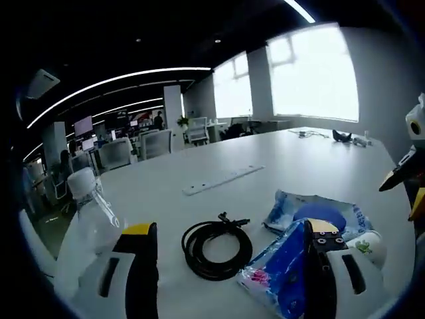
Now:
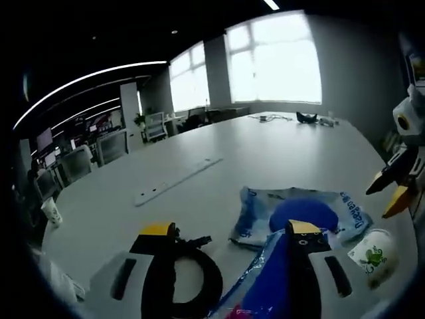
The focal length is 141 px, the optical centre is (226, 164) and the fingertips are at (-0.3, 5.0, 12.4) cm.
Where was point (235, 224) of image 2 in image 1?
[269, 213]
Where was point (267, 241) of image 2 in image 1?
[288, 228]
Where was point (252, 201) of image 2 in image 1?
[283, 200]
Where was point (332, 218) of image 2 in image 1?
[341, 223]
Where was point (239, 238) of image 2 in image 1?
[269, 224]
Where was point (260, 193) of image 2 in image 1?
[290, 196]
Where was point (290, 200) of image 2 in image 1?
[312, 204]
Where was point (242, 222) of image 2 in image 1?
[274, 213]
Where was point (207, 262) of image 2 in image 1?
[243, 237]
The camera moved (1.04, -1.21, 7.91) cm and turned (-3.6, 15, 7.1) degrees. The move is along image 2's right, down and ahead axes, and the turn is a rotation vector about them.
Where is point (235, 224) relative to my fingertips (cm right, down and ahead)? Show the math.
Match in image 1: (269, 213)
Lens distortion: small
Without the rotation = (269, 213) rotated by (3.6, -15, -7.1) degrees = (235, 198)
Shift in y = 198 − 224 = -26 px
Pixels from centre = 198 − 164 = 34 px
Depth = (focal length × move down − pixels from centre × move ahead) ÷ shift = (141 × (-1.21) − 34 × 7.91) ÷ (-26) = (-170.61 − 268.94) ÷ (-26) = -439.55 ÷ (-26) = 16.9 cm
Right of the camera ≈ 1.2 cm
Down from the camera ≈ 7.7 cm
From the fingertips = (right, down, depth) − fingertips = (1.2, 7.7, 16.9) − (-0.3, 5.0, 12.4) = (1.5, 2.7, 4.5) cm
Would the fingertips close on that exact spot? no
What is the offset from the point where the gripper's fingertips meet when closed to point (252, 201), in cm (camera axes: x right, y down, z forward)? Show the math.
Match in image 1: (283, 200)
Lens distortion: too large to triangulate
Estimated depth ≈ 21.7 cm
Right of the camera ≈ 4.2 cm
Down from the camera ≈ 5.9 cm
From the fingertips = (right, down, depth) − fingertips = (4.2, 5.9, 21.7) − (-0.3, 5.0, 12.4) = (4.5, 0.9, 9.3) cm
Would the fingertips close on that exact spot? no
